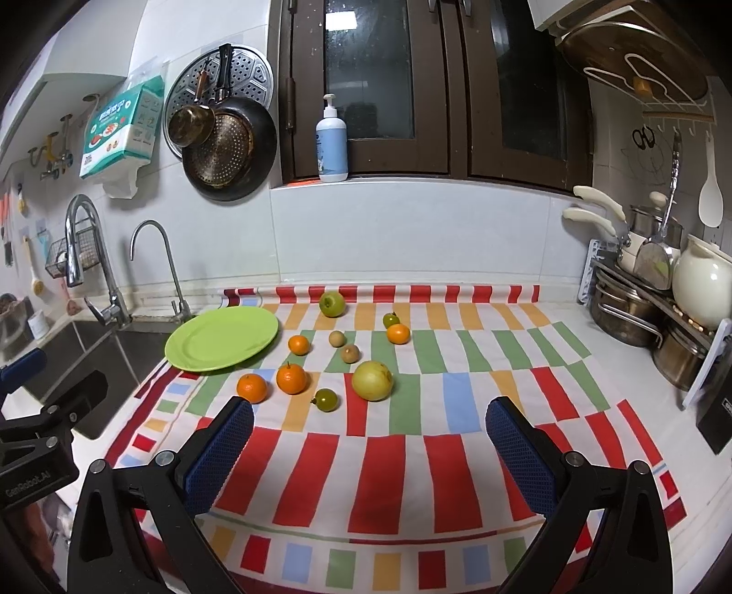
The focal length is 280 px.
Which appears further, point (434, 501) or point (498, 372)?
point (498, 372)

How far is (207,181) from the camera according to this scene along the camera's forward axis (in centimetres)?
45.2

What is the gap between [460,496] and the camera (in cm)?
21.5

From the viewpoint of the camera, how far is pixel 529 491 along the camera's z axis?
65 millimetres

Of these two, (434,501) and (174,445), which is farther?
(174,445)

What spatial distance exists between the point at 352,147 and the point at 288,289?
0.33 meters

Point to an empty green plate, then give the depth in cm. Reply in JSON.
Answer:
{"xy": [222, 337], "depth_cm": 46.5}

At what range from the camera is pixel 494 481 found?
0.731ft

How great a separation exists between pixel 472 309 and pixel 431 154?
337 mm

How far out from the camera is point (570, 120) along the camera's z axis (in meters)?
0.43

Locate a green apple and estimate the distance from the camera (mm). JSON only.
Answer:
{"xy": [331, 303], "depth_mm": 515}

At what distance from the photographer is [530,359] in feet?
1.28

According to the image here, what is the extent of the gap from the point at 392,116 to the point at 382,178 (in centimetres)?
15.6

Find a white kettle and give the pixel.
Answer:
[700, 283]

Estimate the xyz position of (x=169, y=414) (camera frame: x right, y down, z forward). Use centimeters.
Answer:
(-27.6, 13.8, 29.8)

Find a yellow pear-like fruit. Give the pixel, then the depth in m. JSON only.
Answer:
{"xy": [371, 379], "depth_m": 0.323}

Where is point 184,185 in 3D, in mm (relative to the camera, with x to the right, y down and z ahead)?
(-422, -294, 489)

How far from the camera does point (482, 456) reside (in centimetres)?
25.3

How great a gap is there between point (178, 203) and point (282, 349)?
17.43 inches

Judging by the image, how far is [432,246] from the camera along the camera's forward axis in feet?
1.80

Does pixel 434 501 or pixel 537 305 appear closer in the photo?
pixel 434 501
